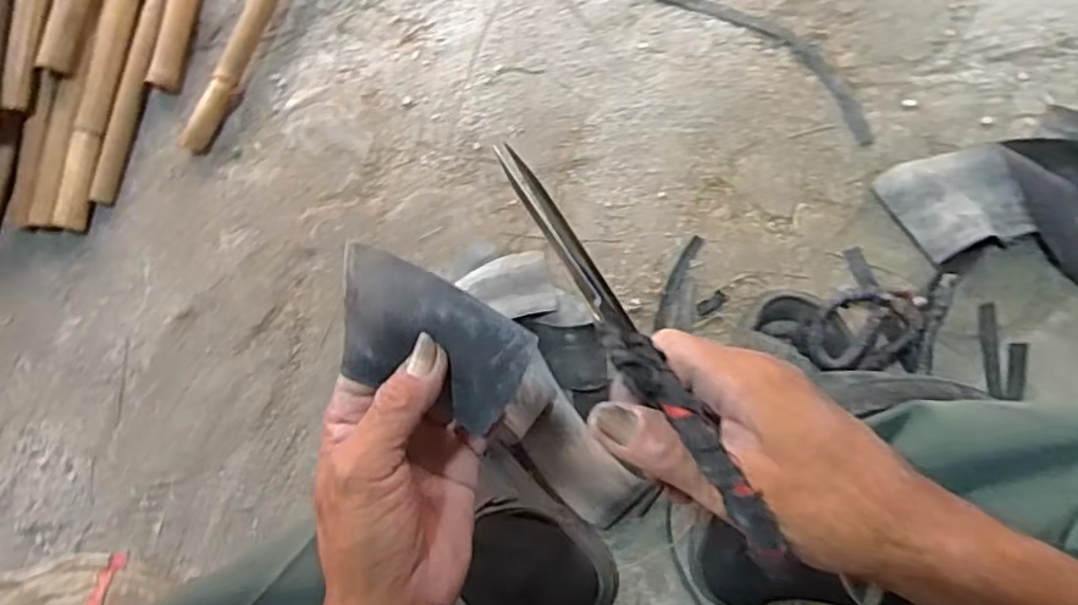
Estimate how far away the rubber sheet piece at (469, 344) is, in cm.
33.0
